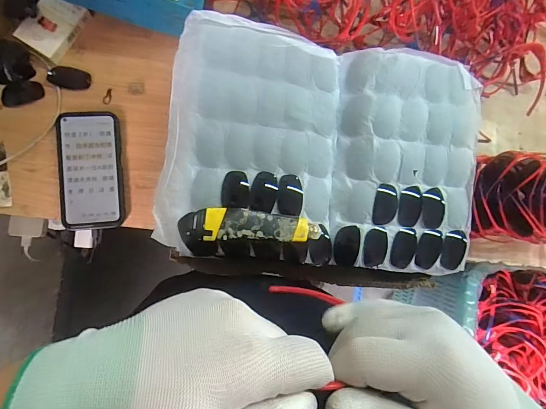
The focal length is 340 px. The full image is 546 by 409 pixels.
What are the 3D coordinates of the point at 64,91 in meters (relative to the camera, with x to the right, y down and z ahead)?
(-0.301, -0.164, 0.500)

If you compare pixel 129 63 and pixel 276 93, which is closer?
pixel 276 93

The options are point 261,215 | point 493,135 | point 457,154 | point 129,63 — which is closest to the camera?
point 261,215

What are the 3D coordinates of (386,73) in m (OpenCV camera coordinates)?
(0.151, -0.174, 0.452)

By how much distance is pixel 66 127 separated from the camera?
48.7cm

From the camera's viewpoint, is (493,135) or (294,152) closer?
(294,152)

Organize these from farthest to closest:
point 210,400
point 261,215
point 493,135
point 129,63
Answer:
point 493,135 → point 129,63 → point 261,215 → point 210,400

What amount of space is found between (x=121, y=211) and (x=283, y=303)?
278 millimetres

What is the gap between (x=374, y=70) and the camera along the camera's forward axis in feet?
1.484

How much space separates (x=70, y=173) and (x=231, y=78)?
268mm

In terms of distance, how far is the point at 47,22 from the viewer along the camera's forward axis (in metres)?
0.482

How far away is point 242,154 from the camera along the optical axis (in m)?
0.424

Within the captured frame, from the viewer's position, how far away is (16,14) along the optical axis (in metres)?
0.486

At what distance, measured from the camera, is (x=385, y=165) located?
451 millimetres

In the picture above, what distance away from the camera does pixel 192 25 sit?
1.285ft

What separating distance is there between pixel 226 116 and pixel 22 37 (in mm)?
325

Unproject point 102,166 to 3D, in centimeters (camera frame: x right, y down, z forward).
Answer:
(-24.1, -5.4, 49.0)

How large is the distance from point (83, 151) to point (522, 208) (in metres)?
0.662

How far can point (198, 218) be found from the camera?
0.395 metres

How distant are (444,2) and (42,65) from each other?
1.937 ft

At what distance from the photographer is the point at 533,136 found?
0.611m

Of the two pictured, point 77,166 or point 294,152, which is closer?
point 294,152

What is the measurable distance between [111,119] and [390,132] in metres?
0.389
